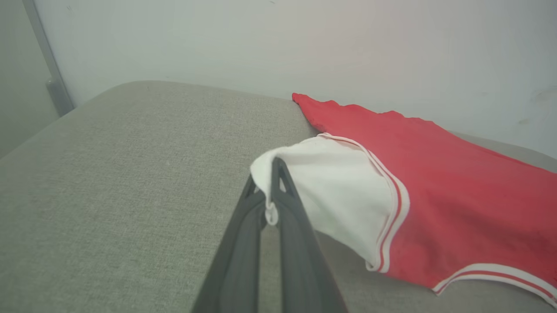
<question>Estimate how far the grey upright pipe seen at (52, 82) lies from pixel (375, 75) in the physical scene. [inches]</question>
<answer>37.3</answer>
<question>Tell me which of the grey upright pipe seen at (52, 82) and pixel (105, 293) sits nearer to the lens.</question>
<answer>pixel (105, 293)</answer>
<question>Find the real distance, not the image one, between pixel (422, 82) and pixel (68, 94). [inches]</question>
<answer>43.0</answer>
